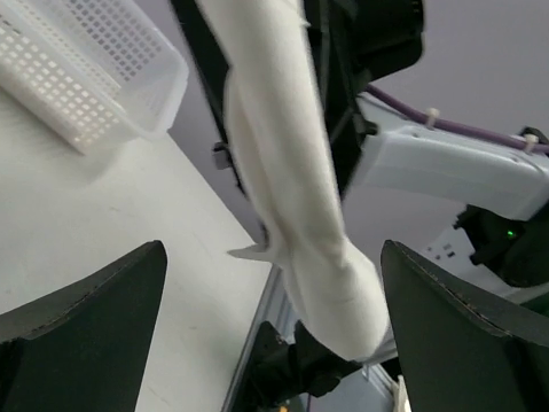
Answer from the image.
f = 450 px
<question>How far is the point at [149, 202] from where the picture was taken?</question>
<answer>Looks like 61.8 centimetres.</answer>
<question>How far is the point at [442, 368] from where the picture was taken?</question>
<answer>Looks like 9.8 centimetres.</answer>
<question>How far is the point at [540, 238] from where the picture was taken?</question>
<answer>Looks like 39.8 centimetres.</answer>
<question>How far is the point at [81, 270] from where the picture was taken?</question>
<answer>Looks like 46.5 centimetres.</answer>
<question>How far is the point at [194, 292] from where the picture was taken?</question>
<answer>Looks like 59.8 centimetres.</answer>
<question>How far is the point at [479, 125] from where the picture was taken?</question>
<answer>Looks like 71.0 centimetres.</answer>
